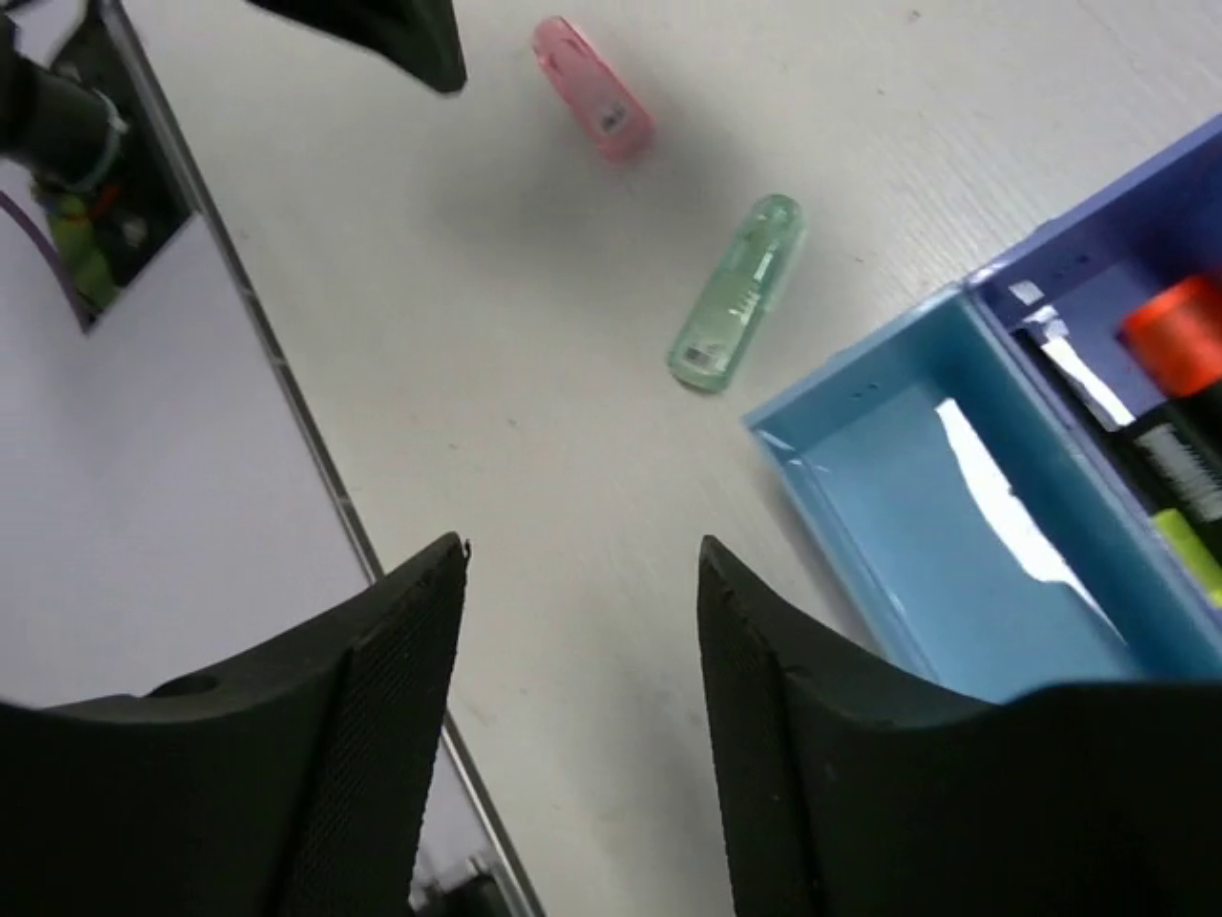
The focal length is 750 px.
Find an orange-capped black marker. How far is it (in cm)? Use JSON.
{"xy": [1171, 329], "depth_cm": 23.8}
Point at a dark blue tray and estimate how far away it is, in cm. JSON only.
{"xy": [1089, 239], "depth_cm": 22.1}
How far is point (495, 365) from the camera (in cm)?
36.4
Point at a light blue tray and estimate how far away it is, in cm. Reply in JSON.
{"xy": [898, 478], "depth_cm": 28.2}
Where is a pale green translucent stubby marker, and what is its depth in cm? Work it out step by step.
Location: (737, 293)
Endpoints: (689, 386), (788, 196)
Size in pixels = √((788 − 689)² + (386 − 196)²) = 214 px
Actual size ≈ 8.7 cm
Distance = focal length × actual size / size in pixels = 750 × 8.7 / 214 = 30.5 cm
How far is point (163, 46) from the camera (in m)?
0.50
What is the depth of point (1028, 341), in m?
0.26
